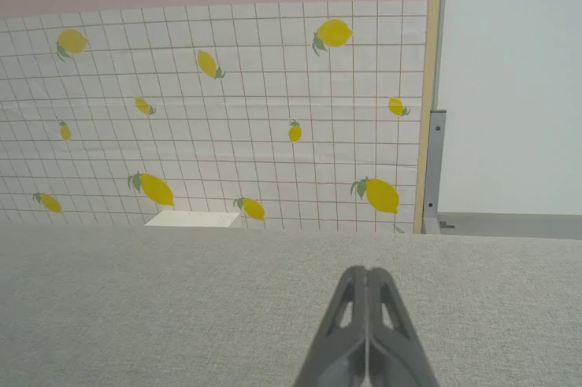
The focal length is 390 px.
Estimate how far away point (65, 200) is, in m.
1.014
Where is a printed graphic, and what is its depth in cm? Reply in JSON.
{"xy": [381, 194], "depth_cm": 89.2}
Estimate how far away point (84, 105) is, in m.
0.872
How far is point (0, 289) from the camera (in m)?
0.349
